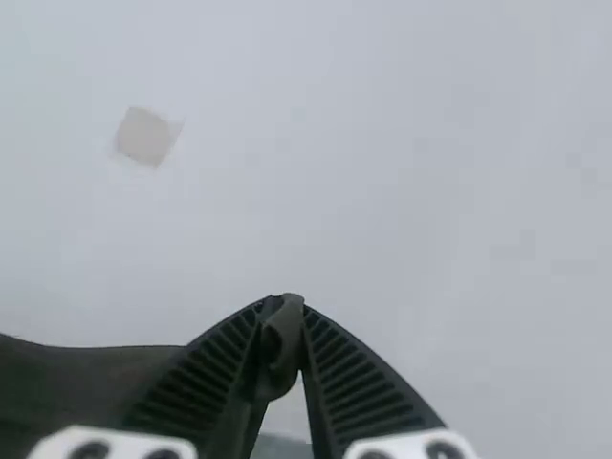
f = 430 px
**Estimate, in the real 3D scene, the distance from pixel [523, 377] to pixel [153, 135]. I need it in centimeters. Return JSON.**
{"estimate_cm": 58.5}

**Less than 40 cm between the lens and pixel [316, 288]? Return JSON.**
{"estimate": false}

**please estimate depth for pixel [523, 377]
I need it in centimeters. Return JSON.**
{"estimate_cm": 60.6}

